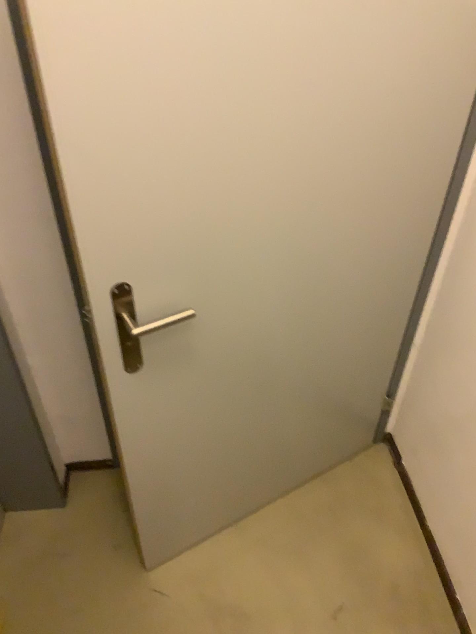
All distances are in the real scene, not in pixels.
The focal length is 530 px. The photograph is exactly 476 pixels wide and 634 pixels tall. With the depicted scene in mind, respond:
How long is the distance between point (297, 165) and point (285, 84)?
17 cm

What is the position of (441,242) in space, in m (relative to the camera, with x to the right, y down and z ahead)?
(0.55, -0.18, 1.43)

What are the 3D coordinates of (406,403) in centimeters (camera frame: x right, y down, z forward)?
(57, 32, 180)

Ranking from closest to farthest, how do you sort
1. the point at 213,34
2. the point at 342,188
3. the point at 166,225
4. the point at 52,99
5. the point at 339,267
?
the point at 52,99 → the point at 213,34 → the point at 166,225 → the point at 342,188 → the point at 339,267

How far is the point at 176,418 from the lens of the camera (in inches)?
50.4

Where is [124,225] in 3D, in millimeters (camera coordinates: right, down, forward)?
(-191, -144, 897)

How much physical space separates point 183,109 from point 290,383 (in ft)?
2.77

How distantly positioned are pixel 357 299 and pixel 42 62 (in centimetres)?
96

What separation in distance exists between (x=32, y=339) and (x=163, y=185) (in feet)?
2.60

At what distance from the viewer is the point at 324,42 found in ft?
2.95

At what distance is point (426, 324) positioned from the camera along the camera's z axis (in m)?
1.62

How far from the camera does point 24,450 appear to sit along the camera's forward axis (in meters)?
1.61

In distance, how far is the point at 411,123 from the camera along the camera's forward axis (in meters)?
1.13

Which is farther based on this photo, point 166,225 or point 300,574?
point 300,574

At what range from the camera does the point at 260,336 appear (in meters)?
1.27

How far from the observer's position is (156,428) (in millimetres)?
1269

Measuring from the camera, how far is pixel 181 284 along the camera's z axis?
3.43 ft

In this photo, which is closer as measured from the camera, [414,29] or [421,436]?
[414,29]

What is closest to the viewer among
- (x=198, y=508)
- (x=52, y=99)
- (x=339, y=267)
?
(x=52, y=99)

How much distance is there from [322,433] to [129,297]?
1.00 m

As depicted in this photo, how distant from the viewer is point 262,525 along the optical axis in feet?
5.76

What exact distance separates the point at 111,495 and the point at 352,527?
82 centimetres

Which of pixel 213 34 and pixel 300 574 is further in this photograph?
pixel 300 574
